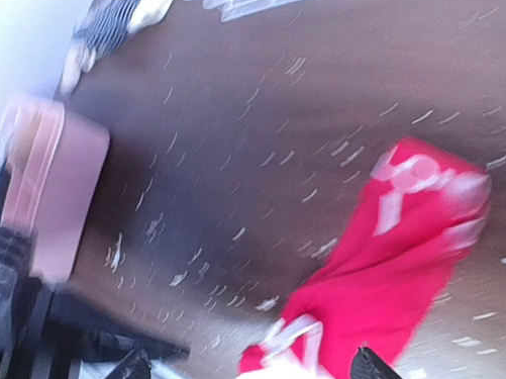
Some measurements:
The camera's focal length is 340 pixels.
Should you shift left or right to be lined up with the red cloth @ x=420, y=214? Confirmed: right.
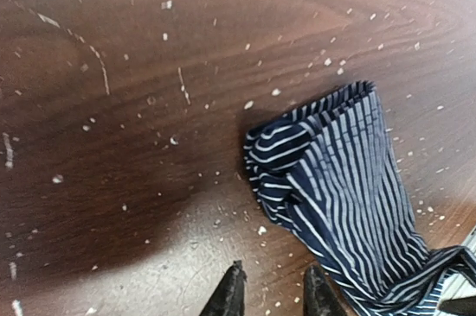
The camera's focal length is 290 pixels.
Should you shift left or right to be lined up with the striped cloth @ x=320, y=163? Confirmed: right.
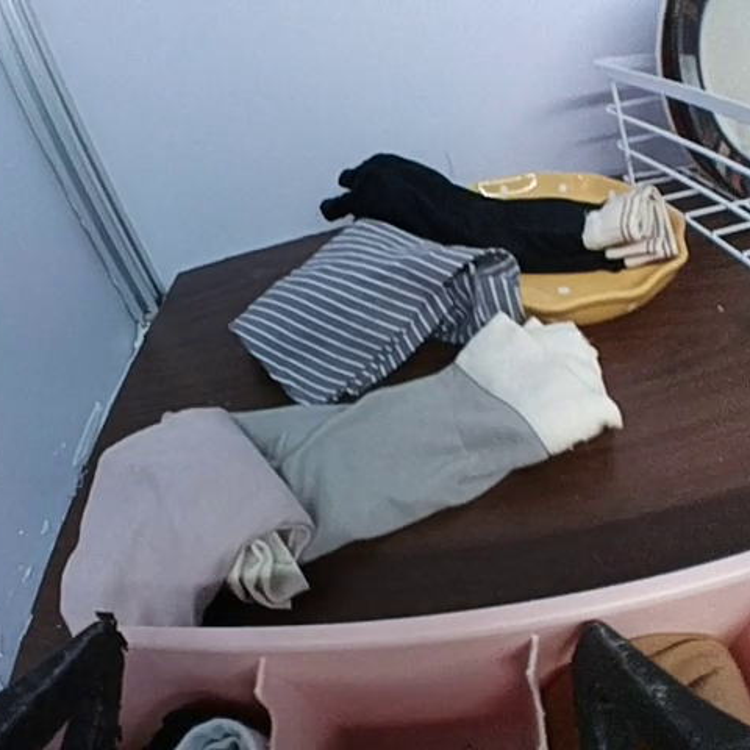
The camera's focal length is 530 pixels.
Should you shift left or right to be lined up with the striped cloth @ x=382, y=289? Confirmed: right.
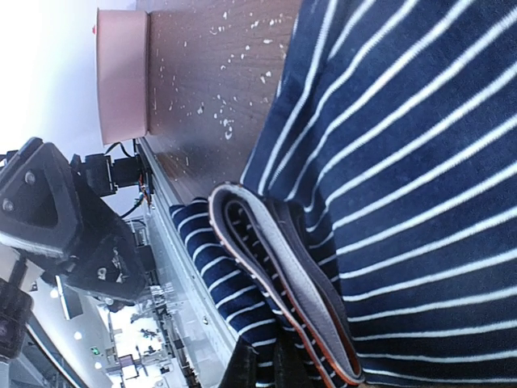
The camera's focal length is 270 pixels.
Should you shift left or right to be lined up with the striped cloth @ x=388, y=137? Confirmed: right.
